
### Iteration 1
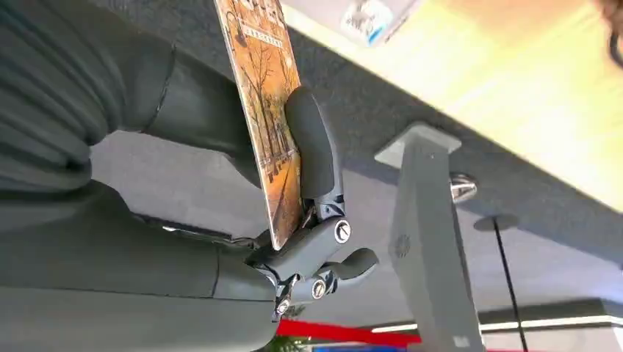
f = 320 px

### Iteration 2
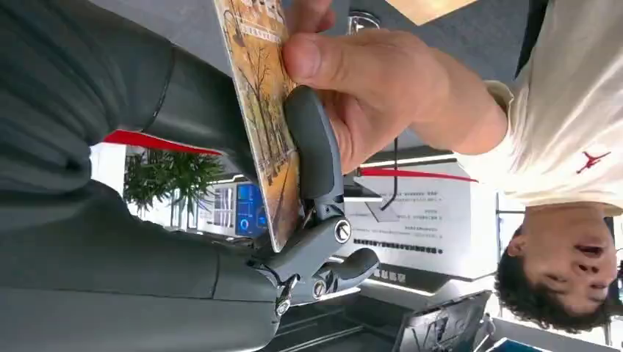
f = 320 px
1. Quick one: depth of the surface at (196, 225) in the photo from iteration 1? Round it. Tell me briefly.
About 2.0 metres from the camera.
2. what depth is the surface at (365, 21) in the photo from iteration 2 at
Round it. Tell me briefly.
The surface at (365, 21) in the photo from iteration 2 sits about 1.7 metres away.
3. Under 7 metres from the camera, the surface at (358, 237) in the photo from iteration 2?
yes
